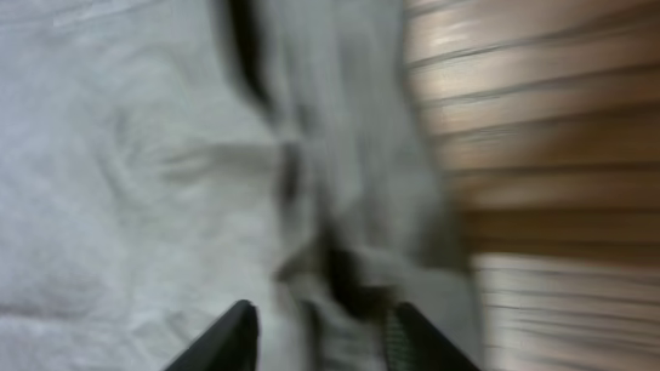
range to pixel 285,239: 5.4 in
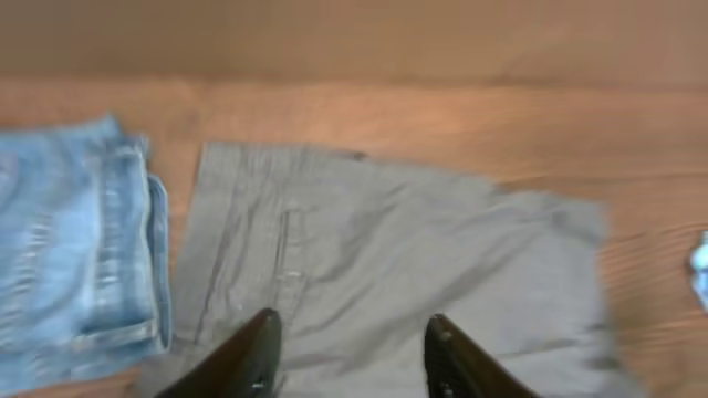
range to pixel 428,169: 18.3 in
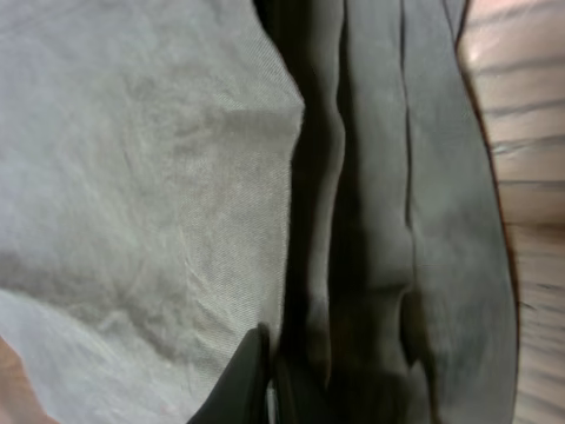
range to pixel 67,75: 6.8 in
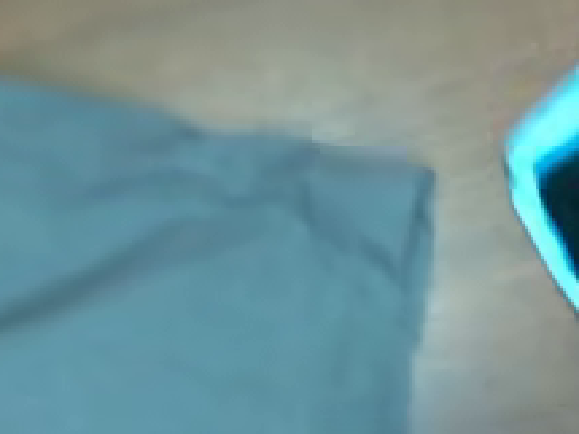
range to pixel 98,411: 19.6 in
